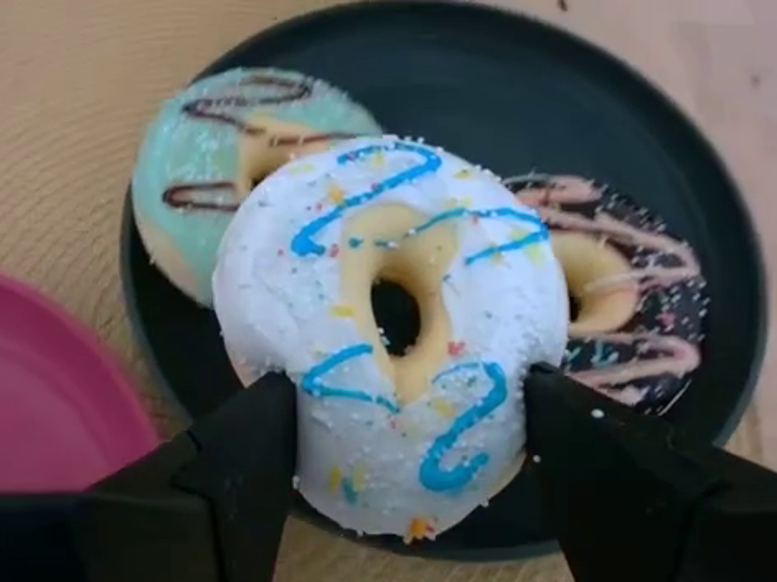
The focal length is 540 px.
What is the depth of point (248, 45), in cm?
20.3
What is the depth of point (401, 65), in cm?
22.8
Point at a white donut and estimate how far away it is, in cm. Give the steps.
Pixel: (380, 210)
Edges: (315, 154), (494, 494)
Apparent span = √((494 - 315)² + (494 - 154)²) = 384 px
Actual span ≈ 7.4 cm
Distance = focal length × actual span / apparent span = 540 × 7.4 / 384 = 10.4 cm
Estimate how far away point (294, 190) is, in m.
0.11
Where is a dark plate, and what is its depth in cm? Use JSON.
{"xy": [472, 78], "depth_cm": 22.2}
